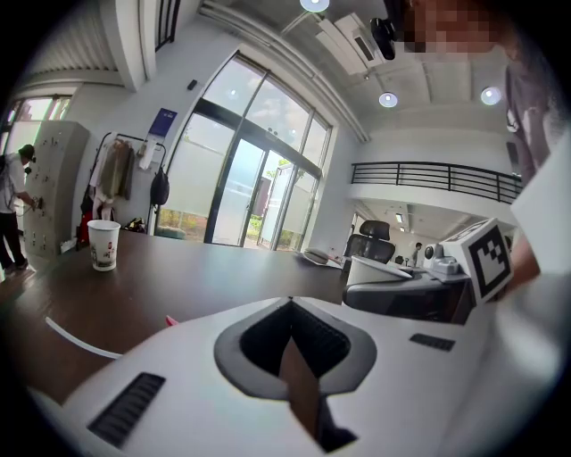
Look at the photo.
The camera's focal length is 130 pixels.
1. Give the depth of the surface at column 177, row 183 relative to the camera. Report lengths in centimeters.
About 186.1 cm
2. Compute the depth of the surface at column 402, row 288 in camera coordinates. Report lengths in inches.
About 3.6 in
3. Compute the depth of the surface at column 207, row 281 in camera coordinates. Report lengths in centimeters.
About 27.1 cm
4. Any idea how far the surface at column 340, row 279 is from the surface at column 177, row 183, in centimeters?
About 266.9 cm
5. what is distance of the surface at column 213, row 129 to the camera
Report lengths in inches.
About 77.6 in
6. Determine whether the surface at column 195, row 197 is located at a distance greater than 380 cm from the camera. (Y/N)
N
